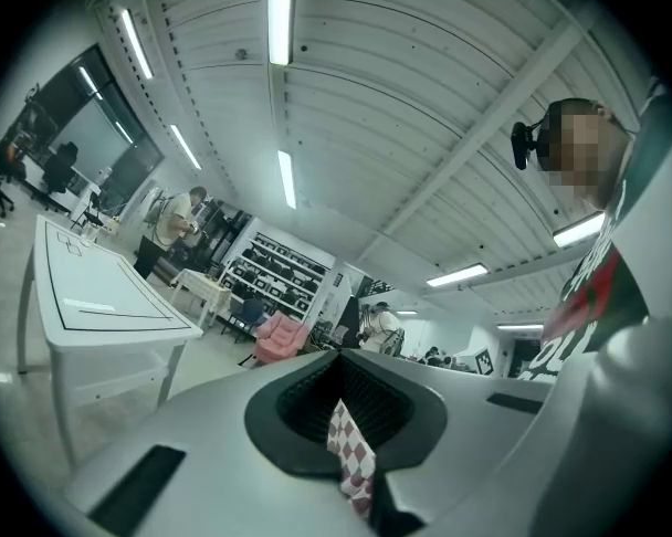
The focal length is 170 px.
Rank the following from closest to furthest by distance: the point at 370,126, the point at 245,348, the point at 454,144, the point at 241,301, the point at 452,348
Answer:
the point at 454,144 < the point at 370,126 < the point at 245,348 < the point at 241,301 < the point at 452,348

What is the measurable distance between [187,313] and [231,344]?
3.393 feet

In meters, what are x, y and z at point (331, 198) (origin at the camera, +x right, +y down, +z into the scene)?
(-0.087, -1.239, 2.826)

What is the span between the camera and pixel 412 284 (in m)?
4.418

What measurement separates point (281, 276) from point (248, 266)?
0.825m

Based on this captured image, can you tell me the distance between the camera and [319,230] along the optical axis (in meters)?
4.048

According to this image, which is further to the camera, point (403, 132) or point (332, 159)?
point (332, 159)

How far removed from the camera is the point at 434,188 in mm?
1541

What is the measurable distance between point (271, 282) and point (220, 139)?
3125 mm

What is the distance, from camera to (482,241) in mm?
1996

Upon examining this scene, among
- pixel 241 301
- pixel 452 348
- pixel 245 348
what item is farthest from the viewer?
pixel 452 348

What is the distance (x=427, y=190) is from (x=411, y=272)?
8.490ft

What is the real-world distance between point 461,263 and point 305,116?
335.7 cm

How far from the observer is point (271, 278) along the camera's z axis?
3638 millimetres

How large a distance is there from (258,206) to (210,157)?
1814mm

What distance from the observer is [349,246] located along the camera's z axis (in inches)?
164.31

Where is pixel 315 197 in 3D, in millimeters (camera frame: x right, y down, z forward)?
(-378, -1328, 2966)

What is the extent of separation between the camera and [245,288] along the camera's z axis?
340.2cm

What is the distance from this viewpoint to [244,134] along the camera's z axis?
2112mm

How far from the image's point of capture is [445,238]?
2.367 m

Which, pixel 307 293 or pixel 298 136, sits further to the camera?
pixel 307 293

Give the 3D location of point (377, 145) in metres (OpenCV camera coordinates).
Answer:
(0.466, -1.392, 1.617)

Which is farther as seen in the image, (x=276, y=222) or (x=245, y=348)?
(x=276, y=222)
